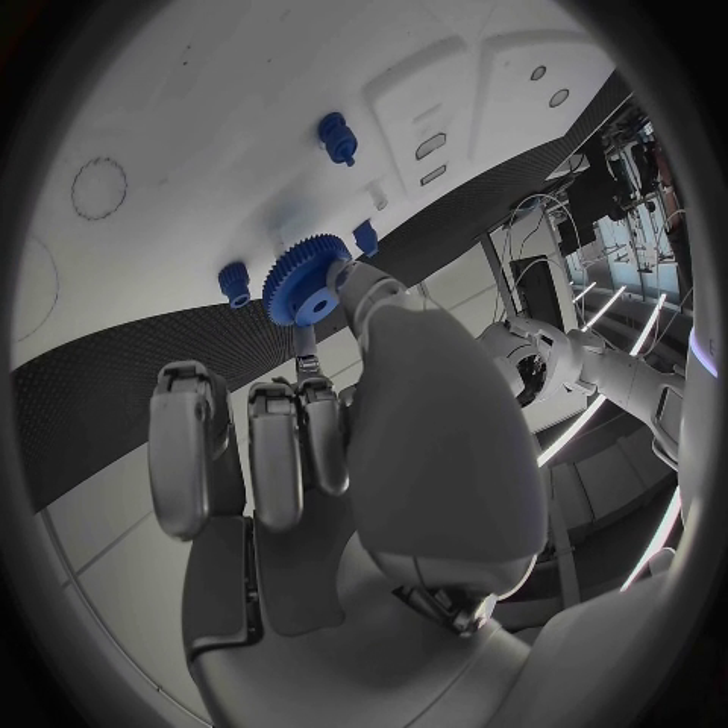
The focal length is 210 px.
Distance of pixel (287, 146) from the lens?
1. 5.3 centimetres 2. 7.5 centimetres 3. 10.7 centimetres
2
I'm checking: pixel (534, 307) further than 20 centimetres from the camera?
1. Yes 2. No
1
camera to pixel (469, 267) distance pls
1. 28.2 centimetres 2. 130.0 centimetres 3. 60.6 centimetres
2
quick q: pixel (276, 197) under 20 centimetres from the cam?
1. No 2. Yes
2
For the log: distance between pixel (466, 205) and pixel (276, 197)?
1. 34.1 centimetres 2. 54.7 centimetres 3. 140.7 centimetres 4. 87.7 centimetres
1
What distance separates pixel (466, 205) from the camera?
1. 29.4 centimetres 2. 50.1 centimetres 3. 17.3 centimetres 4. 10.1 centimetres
1
